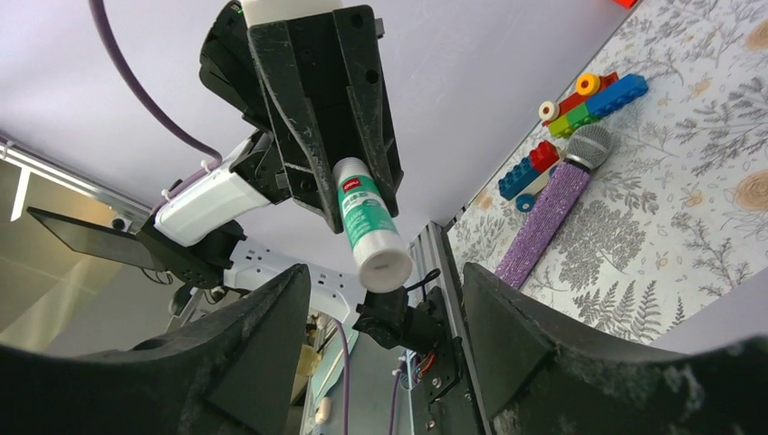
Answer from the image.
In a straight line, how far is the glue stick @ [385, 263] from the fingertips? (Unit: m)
about 0.014m
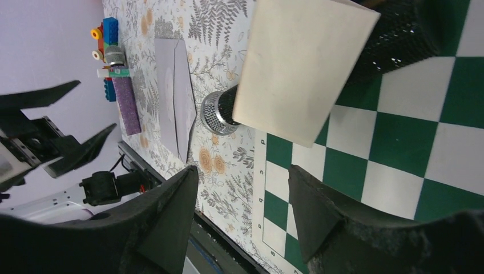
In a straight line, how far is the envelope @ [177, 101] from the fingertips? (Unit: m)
about 0.332m
